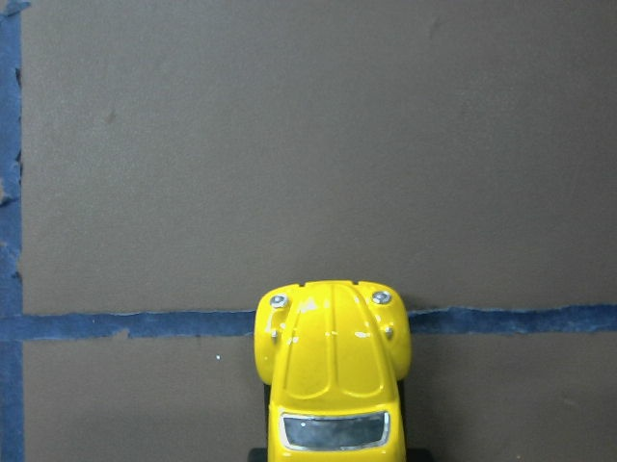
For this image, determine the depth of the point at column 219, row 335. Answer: About 16.3 centimetres from the camera.
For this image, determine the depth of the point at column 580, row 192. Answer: About 15.5 centimetres from the camera.
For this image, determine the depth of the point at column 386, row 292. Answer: About 13.2 centimetres from the camera.
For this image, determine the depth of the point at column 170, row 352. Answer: About 16.4 centimetres from the camera.
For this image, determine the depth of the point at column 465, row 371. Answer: About 15.6 centimetres from the camera.
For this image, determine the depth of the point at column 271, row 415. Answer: About 11.5 centimetres from the camera.
